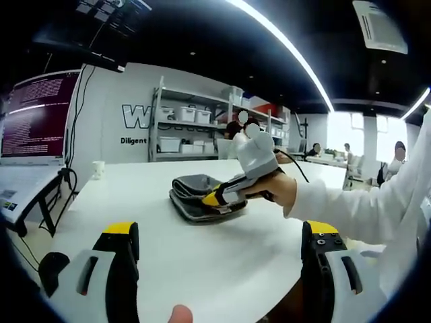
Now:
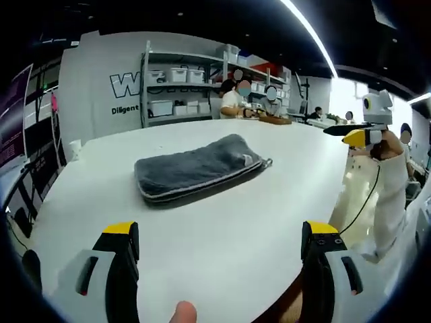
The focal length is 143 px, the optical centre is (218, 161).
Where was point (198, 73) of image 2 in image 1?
[205, 113]
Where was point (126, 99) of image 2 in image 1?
[136, 131]
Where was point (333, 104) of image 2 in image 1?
[331, 138]
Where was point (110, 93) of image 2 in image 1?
[121, 122]
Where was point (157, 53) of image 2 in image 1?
[169, 90]
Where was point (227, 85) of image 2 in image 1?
[232, 127]
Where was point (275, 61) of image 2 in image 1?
[275, 101]
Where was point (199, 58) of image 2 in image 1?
[207, 99]
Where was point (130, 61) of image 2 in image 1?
[143, 94]
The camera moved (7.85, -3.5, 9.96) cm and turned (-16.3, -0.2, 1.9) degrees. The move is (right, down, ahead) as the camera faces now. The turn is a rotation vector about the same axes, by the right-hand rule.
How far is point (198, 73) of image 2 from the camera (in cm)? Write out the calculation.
Match in image 1: (205, 113)
Lens distortion: too large to triangulate
Depth by eye ≈ 212.5 cm
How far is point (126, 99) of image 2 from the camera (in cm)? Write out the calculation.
Match in image 1: (136, 131)
Lens distortion: too large to triangulate
Depth by eye ≈ 203.9 cm
